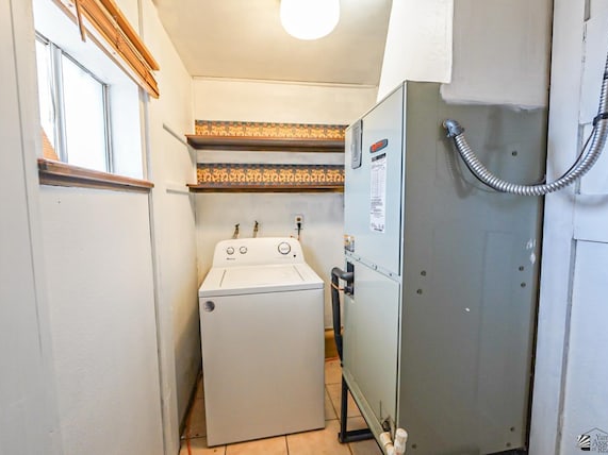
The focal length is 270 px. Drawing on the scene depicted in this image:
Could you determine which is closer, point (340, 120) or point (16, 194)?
point (16, 194)

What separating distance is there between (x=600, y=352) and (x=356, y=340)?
830 millimetres

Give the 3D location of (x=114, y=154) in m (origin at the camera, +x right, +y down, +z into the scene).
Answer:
(-0.83, -0.32, 1.18)

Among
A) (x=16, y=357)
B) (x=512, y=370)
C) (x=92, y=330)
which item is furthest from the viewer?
(x=512, y=370)

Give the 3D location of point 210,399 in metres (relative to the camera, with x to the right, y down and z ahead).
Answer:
(-0.54, 0.98, 1.55)

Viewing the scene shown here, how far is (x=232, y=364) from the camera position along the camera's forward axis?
155 cm

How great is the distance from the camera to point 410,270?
2.92ft

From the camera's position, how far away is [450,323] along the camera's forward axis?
93 centimetres

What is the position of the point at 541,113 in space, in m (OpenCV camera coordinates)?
(0.78, -0.38, 0.91)

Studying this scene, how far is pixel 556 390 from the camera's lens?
34.8 inches

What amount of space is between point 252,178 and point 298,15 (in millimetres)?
1214

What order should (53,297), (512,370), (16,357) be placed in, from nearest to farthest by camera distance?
(16,357) → (53,297) → (512,370)

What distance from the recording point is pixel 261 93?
2.22m

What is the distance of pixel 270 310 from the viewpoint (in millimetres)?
1572

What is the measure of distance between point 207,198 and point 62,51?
135 cm

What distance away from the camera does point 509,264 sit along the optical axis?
3.10 ft

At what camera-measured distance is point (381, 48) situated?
1766 millimetres

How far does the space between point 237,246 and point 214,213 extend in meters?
0.37

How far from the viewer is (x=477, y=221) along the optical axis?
3.00 feet

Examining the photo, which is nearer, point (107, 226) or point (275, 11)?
point (107, 226)

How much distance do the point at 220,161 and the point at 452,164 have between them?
182cm

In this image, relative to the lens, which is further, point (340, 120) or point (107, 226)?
point (340, 120)

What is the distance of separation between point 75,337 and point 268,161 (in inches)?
71.5
